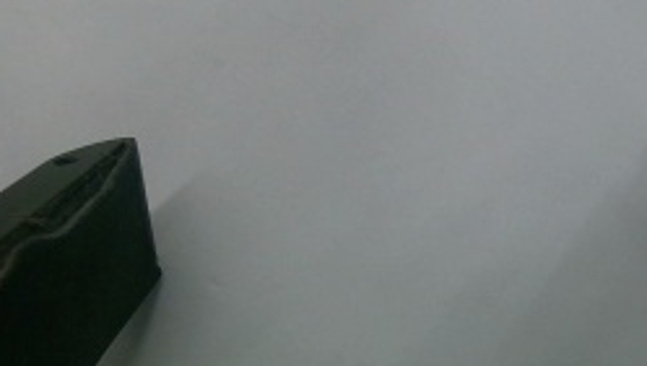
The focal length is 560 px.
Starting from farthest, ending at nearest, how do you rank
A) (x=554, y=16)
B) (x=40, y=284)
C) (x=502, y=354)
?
1. (x=554, y=16)
2. (x=502, y=354)
3. (x=40, y=284)

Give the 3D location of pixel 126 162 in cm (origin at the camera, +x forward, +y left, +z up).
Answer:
(8.0, 2.7, 0.3)

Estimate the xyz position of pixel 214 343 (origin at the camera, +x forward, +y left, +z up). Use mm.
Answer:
(92, 17, -25)

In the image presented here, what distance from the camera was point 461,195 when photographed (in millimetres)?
97

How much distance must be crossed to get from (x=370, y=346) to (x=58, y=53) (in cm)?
8.3

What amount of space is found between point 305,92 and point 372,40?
0.057 ft

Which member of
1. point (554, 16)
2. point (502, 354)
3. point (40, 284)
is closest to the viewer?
point (40, 284)

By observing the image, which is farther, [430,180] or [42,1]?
[42,1]

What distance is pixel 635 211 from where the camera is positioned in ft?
0.30

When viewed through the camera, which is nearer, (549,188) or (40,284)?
(40,284)

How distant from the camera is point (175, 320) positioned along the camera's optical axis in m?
0.09

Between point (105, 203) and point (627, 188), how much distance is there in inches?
3.30

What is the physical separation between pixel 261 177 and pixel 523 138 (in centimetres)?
4.8

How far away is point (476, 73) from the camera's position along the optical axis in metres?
0.10

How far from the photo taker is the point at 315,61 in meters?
0.11

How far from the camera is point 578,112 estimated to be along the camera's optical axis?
101 millimetres

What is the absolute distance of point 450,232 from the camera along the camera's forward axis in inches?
3.73

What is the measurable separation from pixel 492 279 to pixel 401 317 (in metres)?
0.02

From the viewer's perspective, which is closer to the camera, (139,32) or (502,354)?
(502,354)

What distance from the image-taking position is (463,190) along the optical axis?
0.10 m

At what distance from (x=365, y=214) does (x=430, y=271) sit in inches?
0.58

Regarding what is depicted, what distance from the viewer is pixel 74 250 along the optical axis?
0.07 metres

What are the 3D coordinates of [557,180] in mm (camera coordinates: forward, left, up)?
(96, -42, 0)
